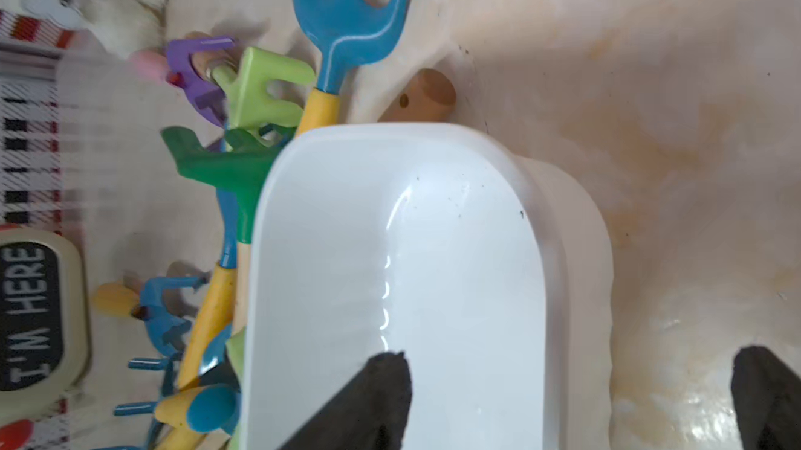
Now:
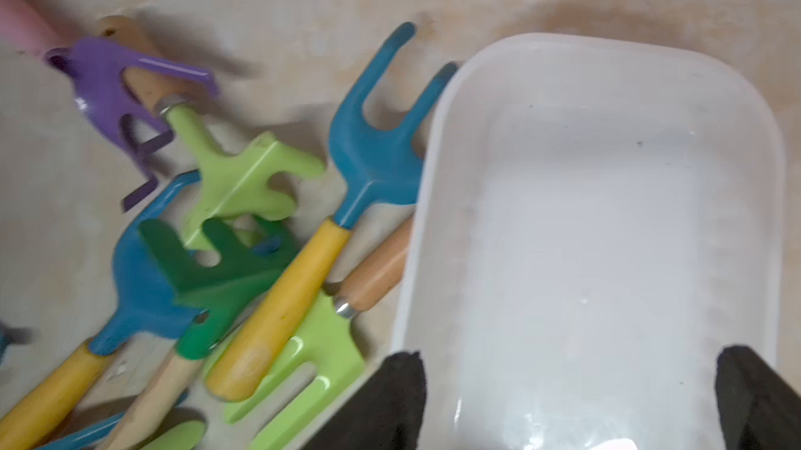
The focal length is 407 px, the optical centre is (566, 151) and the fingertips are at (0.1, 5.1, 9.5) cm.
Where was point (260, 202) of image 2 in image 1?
[269, 110]
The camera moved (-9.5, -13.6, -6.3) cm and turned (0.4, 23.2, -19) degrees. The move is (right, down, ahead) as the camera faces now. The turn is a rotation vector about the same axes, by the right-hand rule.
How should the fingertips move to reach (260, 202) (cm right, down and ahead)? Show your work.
In image 1: (269, 110)
Lens distortion: small
With the camera's turn undone = (269, 110) rotated by (-0.4, -23.2, 19) degrees = (-57, -93)
Shift in x = -57 - 260 = -317 px
Pixels from centre = -57 - 566 = -623 px
Depth = (focal length * move right - pixels from centre * move ahead) / shift = (407 * (-9.5) - (-623) * (-6.3)) / (-317) = (-3866.5 - 3924.9) / (-317) = -7791.4 / (-317) = 24.6 cm
Right of the camera ~ -18.6 cm
Down from the camera ~ 2.9 cm
From the fingertips = (right, down, depth) - fingertips = (-18.6, 2.9, 24.6) - (0.1, 5.1, 9.5) = (-18.7, -2.2, 15.1) cm
Between the fingers? no
